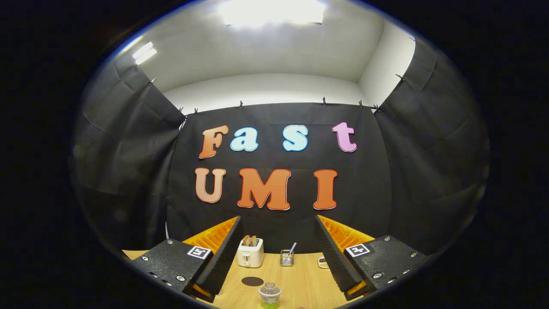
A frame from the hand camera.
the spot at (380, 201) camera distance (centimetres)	72.6
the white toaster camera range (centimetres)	49.7
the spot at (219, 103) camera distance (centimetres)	184.0
